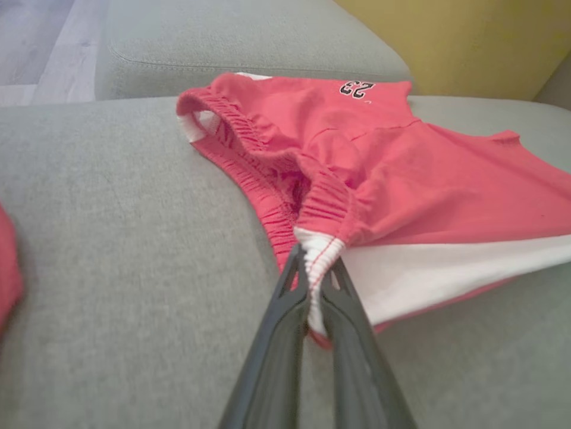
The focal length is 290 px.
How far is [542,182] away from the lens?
0.809ft

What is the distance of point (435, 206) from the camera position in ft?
0.60

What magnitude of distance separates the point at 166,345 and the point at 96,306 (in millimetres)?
38

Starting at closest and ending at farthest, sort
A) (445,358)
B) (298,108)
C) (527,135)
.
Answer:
1. (445,358)
2. (298,108)
3. (527,135)

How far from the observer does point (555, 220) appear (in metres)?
0.21

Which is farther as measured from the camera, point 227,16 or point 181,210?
point 227,16

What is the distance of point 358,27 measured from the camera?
0.61m

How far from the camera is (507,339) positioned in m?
0.15

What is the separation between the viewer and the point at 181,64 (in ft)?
1.33

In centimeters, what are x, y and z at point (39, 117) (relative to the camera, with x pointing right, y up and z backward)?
(-18.3, 7.2, -22.3)

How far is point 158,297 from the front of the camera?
14.3cm

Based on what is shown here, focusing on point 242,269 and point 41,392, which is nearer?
point 41,392

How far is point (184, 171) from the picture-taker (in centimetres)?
20.1

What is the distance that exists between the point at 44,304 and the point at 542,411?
9.35 inches

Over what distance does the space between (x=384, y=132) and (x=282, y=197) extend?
0.358ft

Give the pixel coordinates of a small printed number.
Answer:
(357, 88)

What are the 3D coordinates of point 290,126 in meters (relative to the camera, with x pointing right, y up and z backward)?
(0.004, 0.065, -0.215)

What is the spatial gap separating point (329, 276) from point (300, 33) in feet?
1.69
